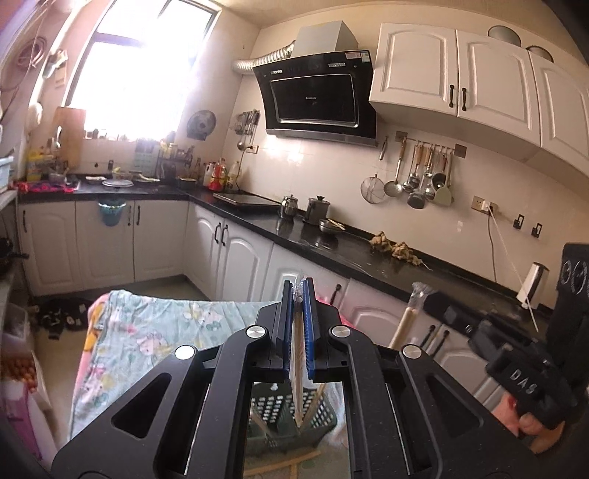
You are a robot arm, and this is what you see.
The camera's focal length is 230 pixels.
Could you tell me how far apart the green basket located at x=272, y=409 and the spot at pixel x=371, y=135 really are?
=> 1.31 meters.
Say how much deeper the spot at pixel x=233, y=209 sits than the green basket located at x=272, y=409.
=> 0.95 meters.
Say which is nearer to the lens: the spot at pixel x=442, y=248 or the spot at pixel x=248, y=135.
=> The spot at pixel x=442, y=248.
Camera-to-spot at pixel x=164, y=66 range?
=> 1.34 meters.
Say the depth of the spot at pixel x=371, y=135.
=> 1.16 meters.
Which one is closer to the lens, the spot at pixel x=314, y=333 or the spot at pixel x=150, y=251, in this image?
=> The spot at pixel x=314, y=333.
